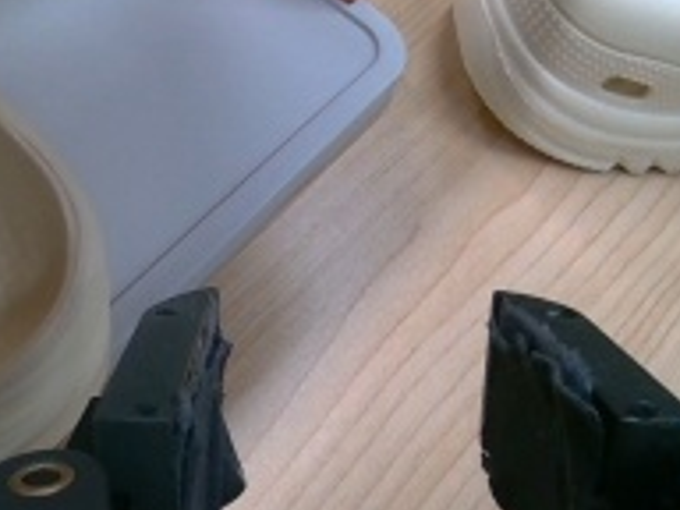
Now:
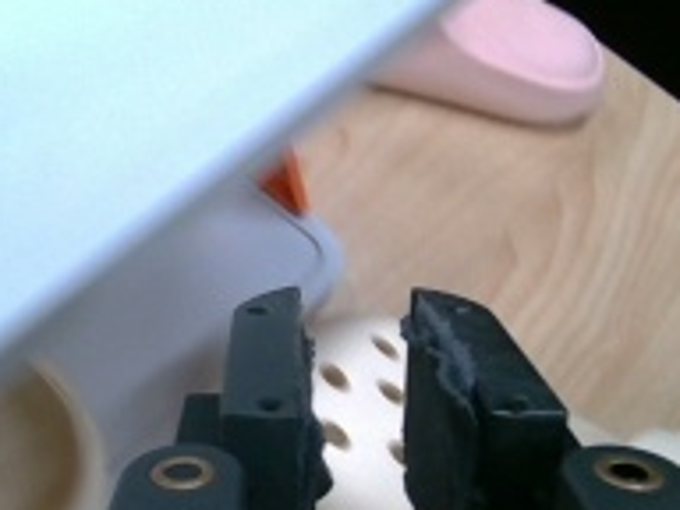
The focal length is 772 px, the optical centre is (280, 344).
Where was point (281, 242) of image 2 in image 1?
[328, 33]
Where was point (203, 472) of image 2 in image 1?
on the gripper
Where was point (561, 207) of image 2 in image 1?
hidden
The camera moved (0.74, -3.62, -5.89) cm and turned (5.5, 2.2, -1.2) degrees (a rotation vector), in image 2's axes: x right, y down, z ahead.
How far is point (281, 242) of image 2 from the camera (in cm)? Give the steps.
Match in image 1: (328, 33)
Lens distortion: small
Without the rotation = (328, 33) rotated by (-5.5, -2.2, 1.2) degrees = (303, 117)
Disparity in y = 117 - 242 = -125 px
Pixels from centre = 117 - 344 = -227 px
Depth = (focal length * move down - pixels from centre * move ahead) / disparity = (772 * (-3.62) - (-227) * (-5.89)) / (-125) = (-2794.64 - 1337.03) / (-125) = -4131.67 / (-125) = 33.1 cm
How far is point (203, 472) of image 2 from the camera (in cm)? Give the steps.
Match in image 1: it moves with the camera, so can't triangulate
Depth: about 7.2 cm
